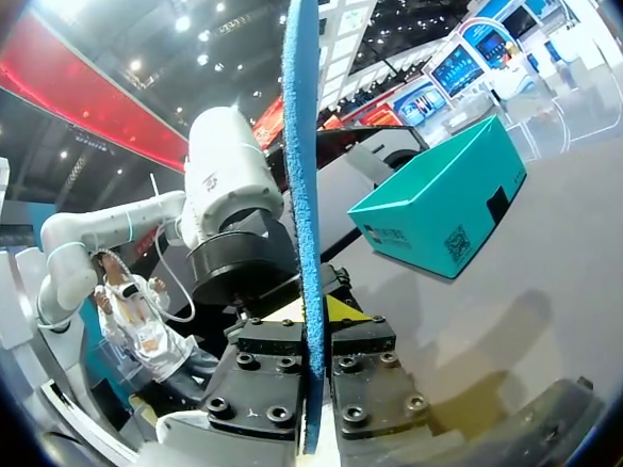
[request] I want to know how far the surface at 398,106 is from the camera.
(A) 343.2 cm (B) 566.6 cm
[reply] B
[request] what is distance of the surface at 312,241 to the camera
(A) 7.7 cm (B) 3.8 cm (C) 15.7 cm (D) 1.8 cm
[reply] A
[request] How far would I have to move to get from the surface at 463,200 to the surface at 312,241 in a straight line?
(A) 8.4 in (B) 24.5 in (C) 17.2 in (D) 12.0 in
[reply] D
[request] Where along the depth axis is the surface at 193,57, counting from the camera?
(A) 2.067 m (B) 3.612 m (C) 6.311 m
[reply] B
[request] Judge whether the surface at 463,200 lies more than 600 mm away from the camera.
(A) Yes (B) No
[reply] B
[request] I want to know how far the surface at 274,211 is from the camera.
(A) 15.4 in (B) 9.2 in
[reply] B
